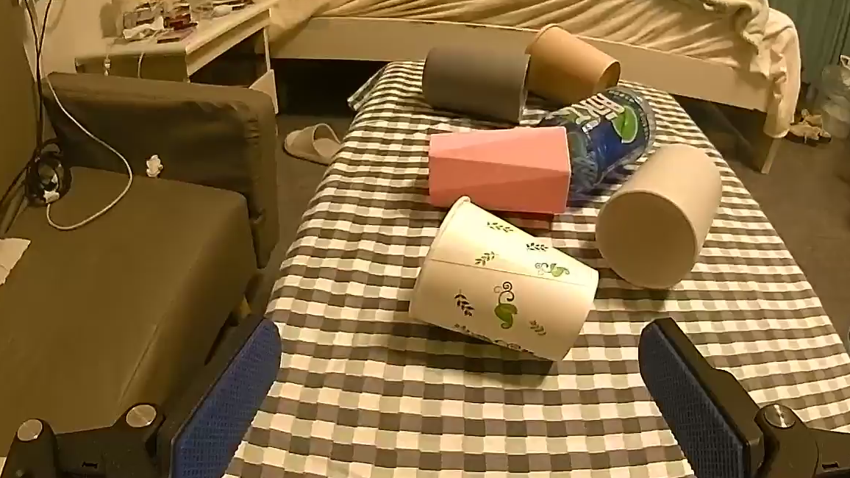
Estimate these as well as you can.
In a photo editor, should I drag the plain beige cup at (659, 216) right or left to bring it horizontally closer to the grey cup at (475, 81)?
left
Suppose a light puff of air blows the plain beige cup at (659, 216) slightly toward the camera's left. Do the plain beige cup at (659, 216) and the pink faceted cup at (497, 169) end up further apart or closer together?
closer together
Where, left or right, would the blue-labelled plastic bottle at (612, 131) be in a top-bottom flipped copy of the picture?
right
For the blue-labelled plastic bottle at (612, 131) to have a smaller x coordinate than the grey cup at (475, 81), which way must the x-axis increase across the image: left or right?
left
